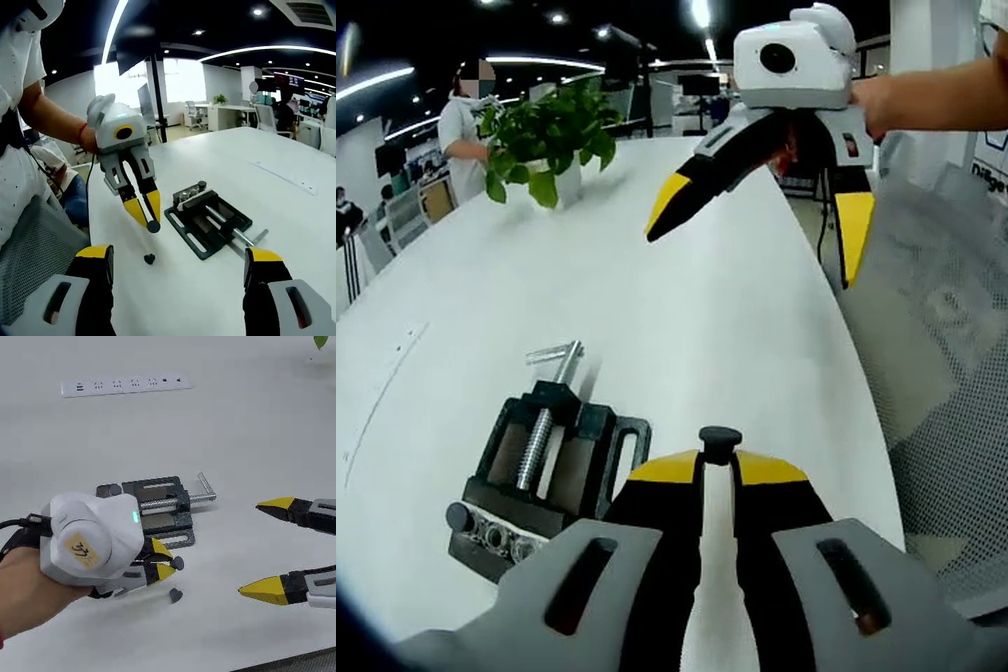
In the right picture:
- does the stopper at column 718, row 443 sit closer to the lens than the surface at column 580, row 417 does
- Yes.
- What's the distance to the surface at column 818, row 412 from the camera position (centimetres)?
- 21.2cm from the camera.
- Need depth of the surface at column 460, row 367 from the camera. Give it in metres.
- The surface at column 460, row 367 sits about 0.281m away.
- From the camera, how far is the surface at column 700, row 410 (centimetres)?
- Maybe 22.8cm.
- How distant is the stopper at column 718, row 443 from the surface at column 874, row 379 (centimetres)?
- Close to 21.1cm.
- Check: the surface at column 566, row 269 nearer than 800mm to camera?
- Yes.
